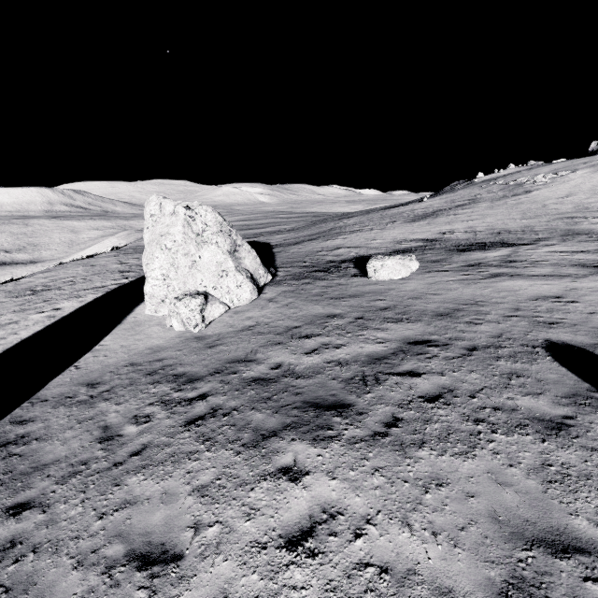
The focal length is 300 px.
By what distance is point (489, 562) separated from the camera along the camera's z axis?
389cm

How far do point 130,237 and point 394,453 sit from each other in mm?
85838

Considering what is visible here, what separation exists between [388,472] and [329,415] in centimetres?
179

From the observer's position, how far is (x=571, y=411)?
6160 mm

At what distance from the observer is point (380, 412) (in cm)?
662

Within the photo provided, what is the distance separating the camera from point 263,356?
33.4 ft

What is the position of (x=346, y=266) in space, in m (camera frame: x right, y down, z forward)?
(3.25, -2.22, 20.59)

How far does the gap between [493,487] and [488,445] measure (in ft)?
2.97

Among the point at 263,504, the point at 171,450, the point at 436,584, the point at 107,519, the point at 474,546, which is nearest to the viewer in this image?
the point at 436,584

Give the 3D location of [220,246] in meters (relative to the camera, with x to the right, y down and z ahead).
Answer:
(-3.98, -2.66, 15.06)

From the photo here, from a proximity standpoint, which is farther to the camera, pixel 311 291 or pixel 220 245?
pixel 311 291

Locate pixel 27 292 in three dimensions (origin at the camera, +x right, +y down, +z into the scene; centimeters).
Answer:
(-2631, -59, 2898)

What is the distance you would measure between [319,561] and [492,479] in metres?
3.08

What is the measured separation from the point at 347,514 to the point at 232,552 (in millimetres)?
1825

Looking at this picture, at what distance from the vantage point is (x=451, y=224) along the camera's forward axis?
29578 millimetres

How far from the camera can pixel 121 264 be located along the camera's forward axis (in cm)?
3550

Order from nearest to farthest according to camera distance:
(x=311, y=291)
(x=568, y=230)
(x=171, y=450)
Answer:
(x=171, y=450), (x=311, y=291), (x=568, y=230)

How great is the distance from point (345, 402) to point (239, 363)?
168 inches

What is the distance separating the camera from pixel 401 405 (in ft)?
22.3

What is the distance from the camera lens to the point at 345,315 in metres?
12.2

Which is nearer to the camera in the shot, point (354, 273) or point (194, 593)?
point (194, 593)

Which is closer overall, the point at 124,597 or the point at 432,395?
the point at 124,597

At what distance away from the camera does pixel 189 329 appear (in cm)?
1388
